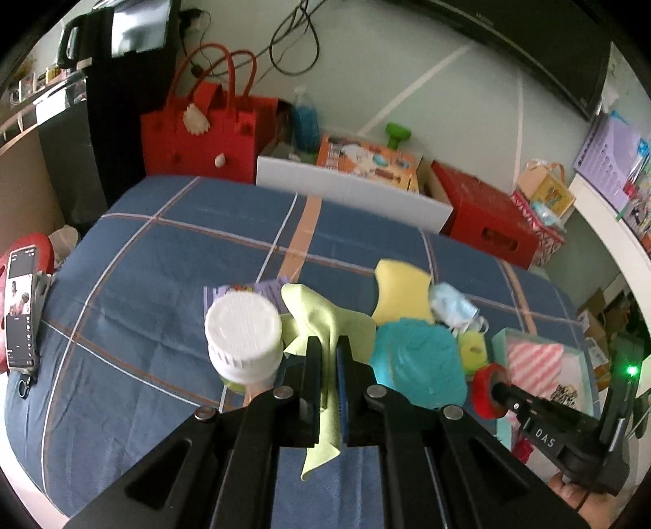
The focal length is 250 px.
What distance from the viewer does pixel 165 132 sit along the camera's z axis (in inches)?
15.27

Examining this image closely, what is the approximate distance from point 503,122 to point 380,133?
1.374 ft

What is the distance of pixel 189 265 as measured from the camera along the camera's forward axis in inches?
10.90

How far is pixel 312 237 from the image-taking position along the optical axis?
0.36 metres

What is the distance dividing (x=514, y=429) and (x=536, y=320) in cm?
25.2

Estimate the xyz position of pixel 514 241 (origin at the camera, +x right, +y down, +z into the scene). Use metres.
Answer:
(0.526, -0.107, 0.541)

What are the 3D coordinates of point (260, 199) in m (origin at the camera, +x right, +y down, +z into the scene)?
(-0.107, -0.136, 0.396)

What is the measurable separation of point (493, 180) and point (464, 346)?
72.2 centimetres

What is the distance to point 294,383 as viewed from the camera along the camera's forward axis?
84 mm

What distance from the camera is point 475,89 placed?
1.525ft

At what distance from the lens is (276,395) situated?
75 mm

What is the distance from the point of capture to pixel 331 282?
314 mm

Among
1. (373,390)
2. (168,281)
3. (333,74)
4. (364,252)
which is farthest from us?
(333,74)

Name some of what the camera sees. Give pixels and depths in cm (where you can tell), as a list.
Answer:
- white-capped bottle (244, 330): 14.9 cm
- phone (20, 309)
- red bag (204, 134): 40.4 cm
- red box (488, 220): 51.5 cm
- white bin (346, 191): 45.8 cm
- light green cloth (313, 313)

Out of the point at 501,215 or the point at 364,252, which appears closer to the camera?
the point at 364,252

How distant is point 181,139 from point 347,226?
1.310 feet

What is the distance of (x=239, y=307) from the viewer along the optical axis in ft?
0.51

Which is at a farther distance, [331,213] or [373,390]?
[331,213]
